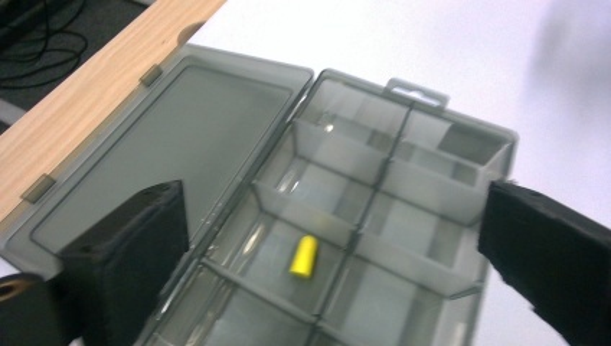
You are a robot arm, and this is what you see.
Which is the more faraway one, the surface at (385, 163) or the surface at (9, 150)? -> The surface at (9, 150)
What is the distance between the camera and the surface at (474, 283)? -> ~14.9 centimetres
distance from camera to the surface at (457, 205)? -> ~19.0 centimetres
